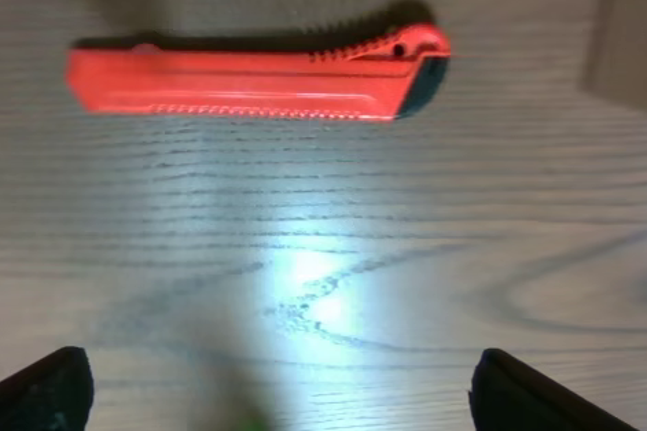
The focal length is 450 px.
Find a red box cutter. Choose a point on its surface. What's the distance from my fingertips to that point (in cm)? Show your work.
Where the fingertips would meet: pixel (273, 372), depth ≈ 9.5 cm
Red box cutter: pixel (371, 81), depth ≈ 17.4 cm
Ahead = object depth - fingertip depth = 17.4 - 9.5 = 7.9 cm
Right of the fingertips ≈ 3.8 cm
Down from the fingertips ≈ -8.6 cm
Straight-line distance = sqrt(ahead^2 + right^2 + down^2) = sqrt(7.9^2 + 3.8^2 + (-8.6)^2) = 12.3 cm
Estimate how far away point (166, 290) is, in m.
0.227
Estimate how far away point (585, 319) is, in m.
0.265
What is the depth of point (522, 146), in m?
0.209
